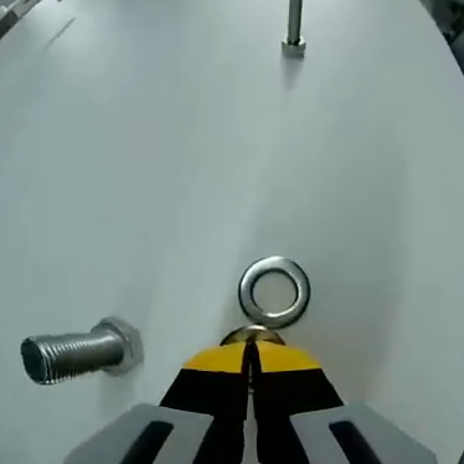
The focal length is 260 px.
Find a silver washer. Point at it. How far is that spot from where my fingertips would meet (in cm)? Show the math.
Where the fingertips would meet: at (241, 327), depth ≈ 12.4 cm
Silver washer: at (274, 264), depth ≈ 13.4 cm
Ahead = object depth - fingertip depth = 13.4 - 12.4 = 1.0 cm
Right of the fingertips ≈ 1.7 cm
Down from the fingertips ≈ -3.1 cm
Distance = √(ahead² + right² + down²) = √(1.0² + 1.7² + (-3.1)²) = 3.7 cm
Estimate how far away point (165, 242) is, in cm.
14.2
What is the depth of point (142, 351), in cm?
12.5
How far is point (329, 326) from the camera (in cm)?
12.3
